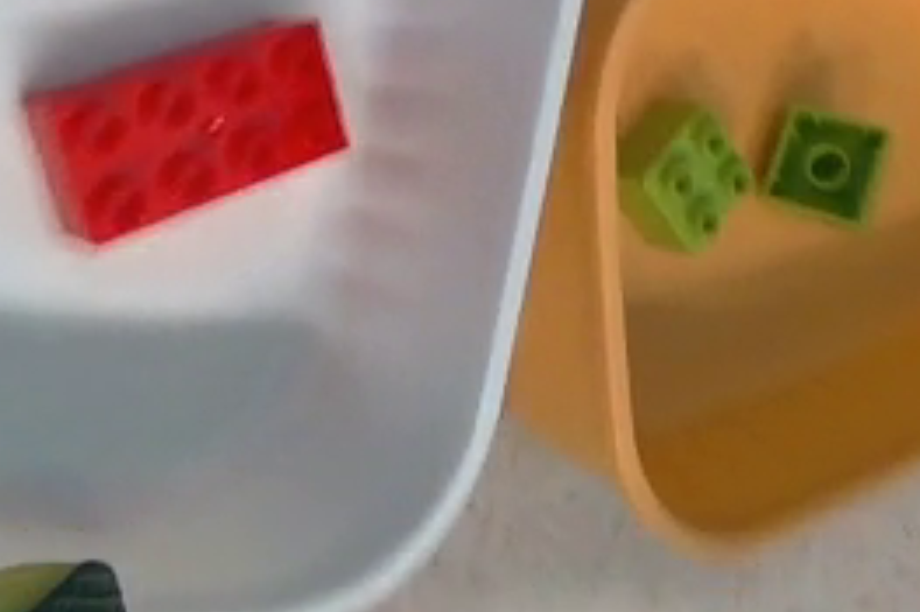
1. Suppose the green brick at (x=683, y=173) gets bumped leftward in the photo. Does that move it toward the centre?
Yes
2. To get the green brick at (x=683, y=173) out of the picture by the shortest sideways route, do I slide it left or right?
Right
